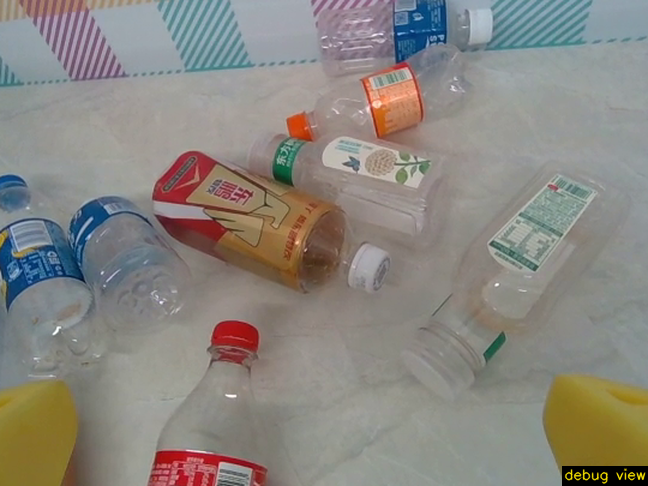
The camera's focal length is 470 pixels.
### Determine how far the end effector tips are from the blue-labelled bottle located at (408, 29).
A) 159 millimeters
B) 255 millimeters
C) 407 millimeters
C) 407 millimeters

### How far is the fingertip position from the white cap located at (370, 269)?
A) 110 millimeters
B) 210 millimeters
B) 210 millimeters

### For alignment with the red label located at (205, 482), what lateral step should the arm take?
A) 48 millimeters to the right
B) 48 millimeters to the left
B) 48 millimeters to the left

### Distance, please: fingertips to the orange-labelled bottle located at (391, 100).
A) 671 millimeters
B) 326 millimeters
B) 326 millimeters

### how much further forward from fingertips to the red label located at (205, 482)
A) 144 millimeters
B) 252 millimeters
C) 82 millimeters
C) 82 millimeters

